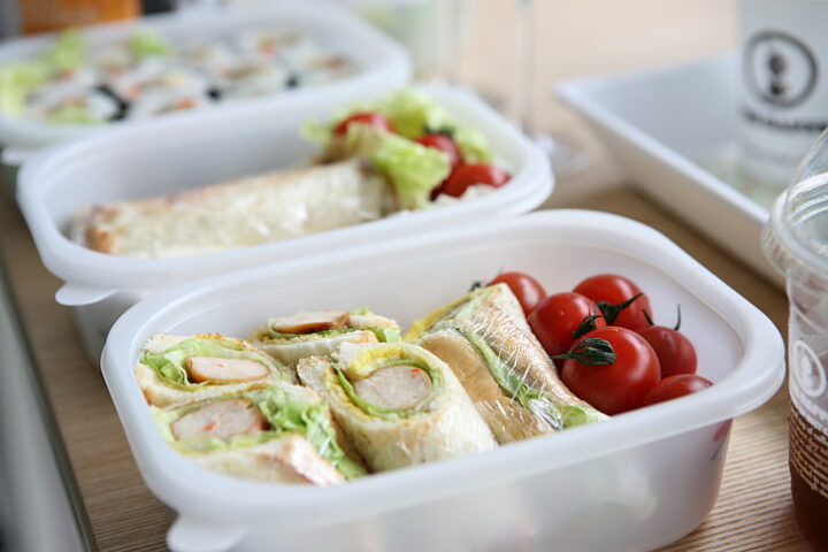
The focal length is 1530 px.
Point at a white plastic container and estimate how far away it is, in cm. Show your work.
Position in the image: (224, 160)
Edge pixels: (27, 220), (537, 151)
Apparent span = √((537 − 27)² + (220 − 151)²) = 515 px
Physical span ≈ 18.5 cm
Depth = focal length × physical span / apparent span = 1530 × 18.5 / 515 = 55.0 cm
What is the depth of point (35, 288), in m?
0.56
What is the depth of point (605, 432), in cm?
37.4
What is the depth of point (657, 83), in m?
0.61
